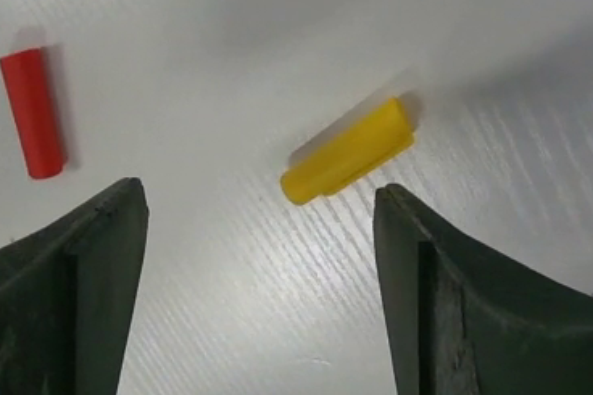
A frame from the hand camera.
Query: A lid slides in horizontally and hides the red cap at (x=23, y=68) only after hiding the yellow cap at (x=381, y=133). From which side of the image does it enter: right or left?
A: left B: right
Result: B
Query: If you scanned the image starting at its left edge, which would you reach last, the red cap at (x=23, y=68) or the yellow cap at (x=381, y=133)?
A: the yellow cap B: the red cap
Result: A
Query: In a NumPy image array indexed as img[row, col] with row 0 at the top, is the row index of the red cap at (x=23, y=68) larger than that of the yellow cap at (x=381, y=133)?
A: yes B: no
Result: B
